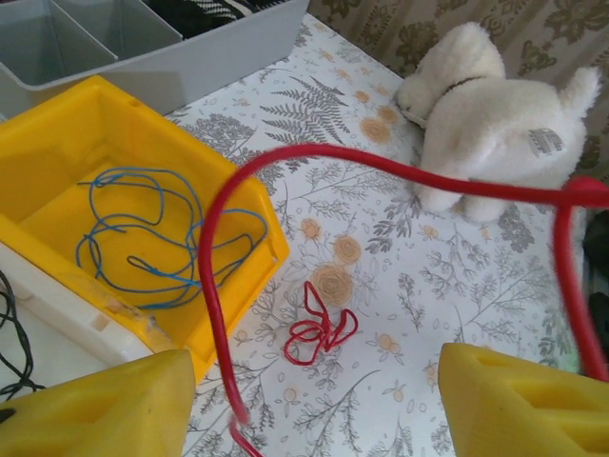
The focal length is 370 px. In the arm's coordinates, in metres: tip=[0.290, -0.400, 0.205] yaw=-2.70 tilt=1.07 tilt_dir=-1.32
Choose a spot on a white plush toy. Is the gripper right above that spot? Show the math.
White plush toy: pixel (496, 114)
Going straight down, the gripper lands at: (221, 432)
Gap right in the picture ≈ 0.207 m
Gap up in the picture ≈ 0.256 m
Picture right, in the arm's axes = (cos(yaw), sin(yaw)) = (cos(-2.70), sin(-2.70)) = (-0.904, -0.427)
Picture up, in the arm's axes = (-sin(yaw), cos(yaw)) = (0.427, -0.904)
Move = gap right * picture right + gap up * picture up = 0.207 * (-0.904, -0.427) + 0.256 * (0.427, -0.904) = (-0.078, -0.320) m
New position = tip + move = (0.290, -0.400) + (-0.078, -0.320) = (0.212, -0.720) m
Distance to move = sqrt((-0.078)^2 + (-0.320)^2) = 0.329 m
Lined up (within 0.02 m)? 0.329 >= 0.02, so no
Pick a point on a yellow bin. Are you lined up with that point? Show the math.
Yellow bin: pixel (257, 191)
Going straight down, the gripper lands at: (221, 432)
Gap right in the picture ≈ -0.003 m
Gap up in the picture ≈ 0.135 m
Picture right, in the arm's axes = (cos(yaw), sin(yaw)) = (cos(-2.70), sin(-2.70)) = (-0.904, -0.427)
Picture up, in the arm's axes = (-sin(yaw), cos(yaw)) = (0.427, -0.904)
Move = gap right * picture right + gap up * picture up = -0.003 * (-0.904, -0.427) + 0.135 * (0.427, -0.904) = (0.060, -0.121) m
New position = tip + move = (0.290, -0.400) + (0.060, -0.121) = (0.350, -0.521) m
Distance to move = sqrt(0.060^2 + (-0.121)^2) = 0.135 m
Lined up (within 0.02 m)? 0.135 >= 0.02, so no
